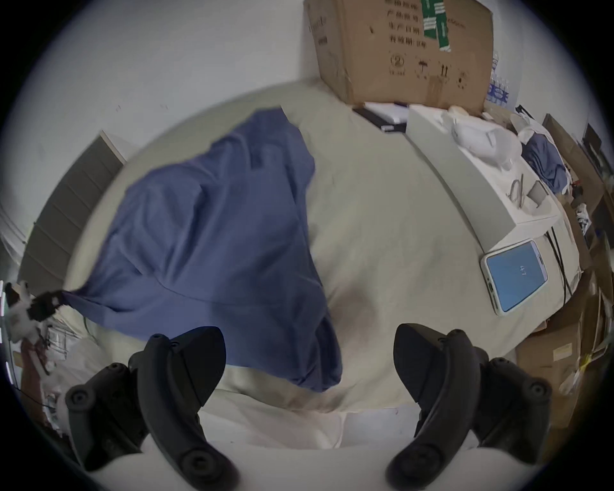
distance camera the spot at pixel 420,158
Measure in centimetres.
Around 24.1cm
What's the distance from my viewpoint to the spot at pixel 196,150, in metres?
Around 0.386m
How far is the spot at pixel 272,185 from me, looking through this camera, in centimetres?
Around 23.5cm
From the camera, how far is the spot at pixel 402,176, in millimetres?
Around 224mm
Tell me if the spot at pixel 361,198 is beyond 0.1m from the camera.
Yes
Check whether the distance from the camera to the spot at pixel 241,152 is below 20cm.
No
